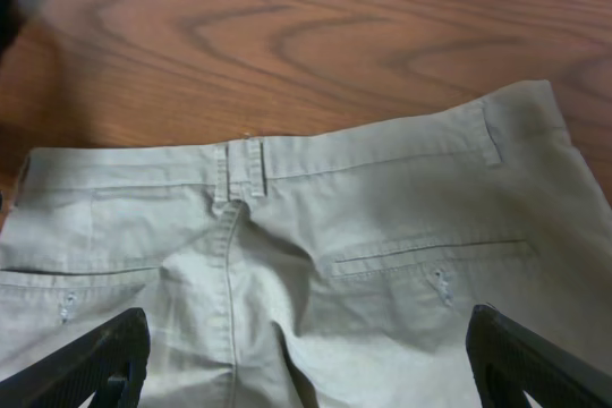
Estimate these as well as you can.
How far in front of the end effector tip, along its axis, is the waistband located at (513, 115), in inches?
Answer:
Roughly 8.2 inches ahead of the tips.
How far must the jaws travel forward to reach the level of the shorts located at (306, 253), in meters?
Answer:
Around 0.157 meters to go.
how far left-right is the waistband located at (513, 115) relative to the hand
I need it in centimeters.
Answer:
Should be 15.7 centimeters right.
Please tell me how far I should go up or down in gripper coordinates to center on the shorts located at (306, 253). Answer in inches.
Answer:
Move the gripper 2.9 inches down.
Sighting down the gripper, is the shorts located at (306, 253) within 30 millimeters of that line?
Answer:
No.
